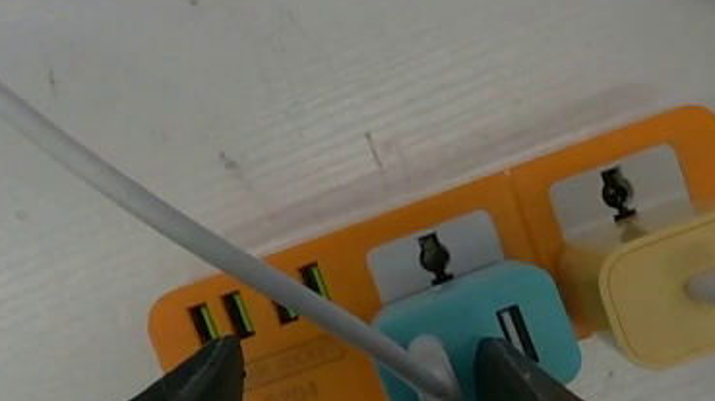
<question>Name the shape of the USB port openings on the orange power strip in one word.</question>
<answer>rectangular</answer>
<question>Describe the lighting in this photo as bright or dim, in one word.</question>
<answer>dim</answer>
<question>Follow the gripper's pointing line: does it get within 2 centimeters of the orange power strip @ x=310, y=370?</question>
<answer>No.</answer>
<question>The gripper tips — how far from the teal plug @ x=467, y=343? Reply in plain English.</question>
<answer>The teal plug @ x=467, y=343 lies roughly 2.2 centimeters from the fingertips.</answer>
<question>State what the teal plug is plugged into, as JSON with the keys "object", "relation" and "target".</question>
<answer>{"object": "teal plug", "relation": "plugged into", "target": "orange power strip"}</answer>
<question>Report fingertip-to-yellow plug @ x=708, y=283 range. Reply in plain English.</question>
<answer>The yellow plug @ x=708, y=283 is located 6.9 centimeters from the end effector's fingertips.</answer>
